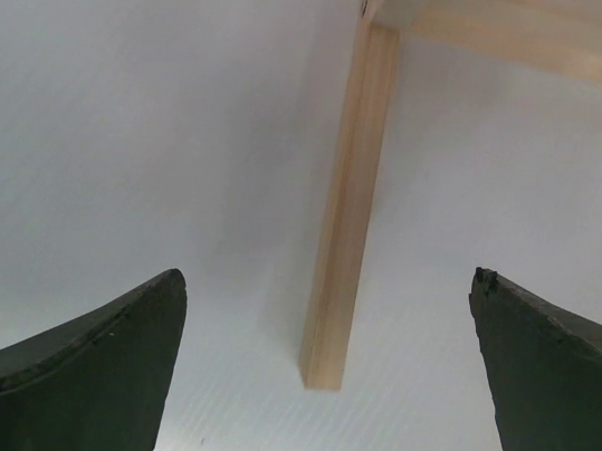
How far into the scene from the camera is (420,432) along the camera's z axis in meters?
0.186

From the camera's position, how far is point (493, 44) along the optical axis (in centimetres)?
18.3

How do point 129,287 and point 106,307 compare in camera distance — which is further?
point 129,287

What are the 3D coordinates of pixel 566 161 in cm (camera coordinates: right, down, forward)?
(11.3, -2.7, 19.6)

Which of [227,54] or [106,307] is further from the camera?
[227,54]

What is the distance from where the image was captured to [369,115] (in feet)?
0.554

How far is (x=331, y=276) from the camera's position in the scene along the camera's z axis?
0.170 metres

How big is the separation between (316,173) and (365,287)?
0.047 meters

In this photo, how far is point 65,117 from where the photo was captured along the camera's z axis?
0.562ft

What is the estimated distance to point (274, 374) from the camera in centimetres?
17.9

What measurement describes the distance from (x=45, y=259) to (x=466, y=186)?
15.8cm

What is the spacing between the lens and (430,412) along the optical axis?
0.187m

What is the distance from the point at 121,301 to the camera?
0.390 ft

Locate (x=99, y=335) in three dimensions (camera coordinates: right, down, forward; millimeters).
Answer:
(-40, 22, 98)

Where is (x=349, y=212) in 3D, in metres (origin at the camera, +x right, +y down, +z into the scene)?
(0.017, -0.005, 0.169)

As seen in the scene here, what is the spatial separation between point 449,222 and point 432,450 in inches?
3.58

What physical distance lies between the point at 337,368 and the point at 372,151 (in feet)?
0.259

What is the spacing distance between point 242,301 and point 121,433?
0.076 meters

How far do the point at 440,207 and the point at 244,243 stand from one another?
7.8cm

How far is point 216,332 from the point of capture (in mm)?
177
